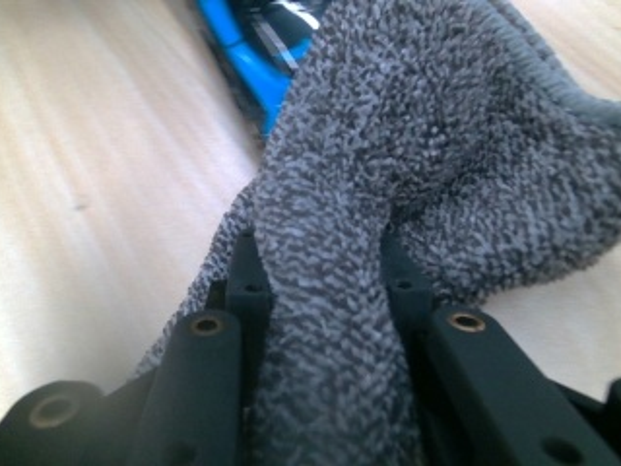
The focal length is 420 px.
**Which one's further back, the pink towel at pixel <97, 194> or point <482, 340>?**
Not found

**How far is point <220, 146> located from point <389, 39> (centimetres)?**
7.4 centimetres

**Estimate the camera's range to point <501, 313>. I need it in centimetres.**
12.1 centimetres

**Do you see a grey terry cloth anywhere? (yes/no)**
Yes

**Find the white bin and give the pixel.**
Not found

